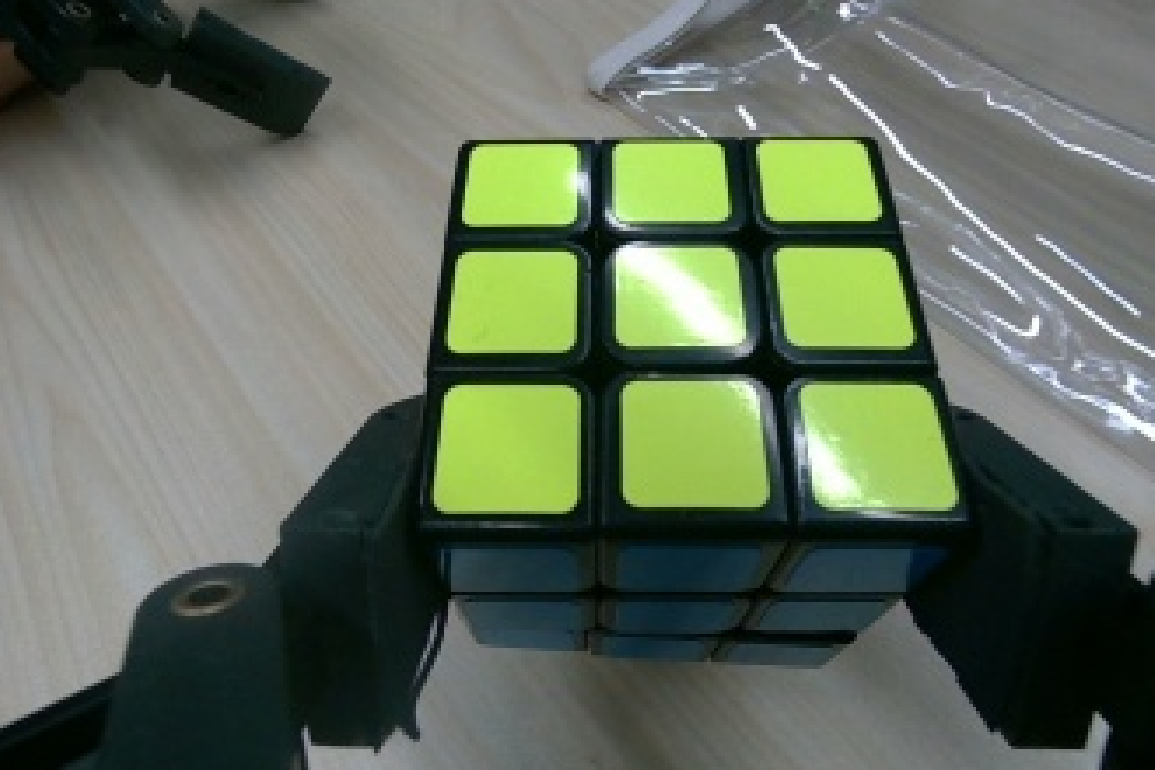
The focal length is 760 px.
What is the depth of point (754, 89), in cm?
25.2
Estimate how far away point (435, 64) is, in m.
0.268
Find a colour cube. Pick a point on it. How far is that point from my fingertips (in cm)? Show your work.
Where the fingertips would meet: pixel (664, 439), depth: about 11.2 cm
Colour cube: pixel (694, 498), depth: about 7.5 cm
Ahead = object depth - fingertip depth = 7.5 - 11.2 = -3.7 cm
Right of the fingertips: about 0.0 cm
Down from the fingertips: about 0.4 cm
Distance = sqrt(ahead^2 + right^2 + down^2) = sqrt((-3.7)^2 + 0.0^2 + 0.4^2) = 3.7 cm
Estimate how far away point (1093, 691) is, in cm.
7.0
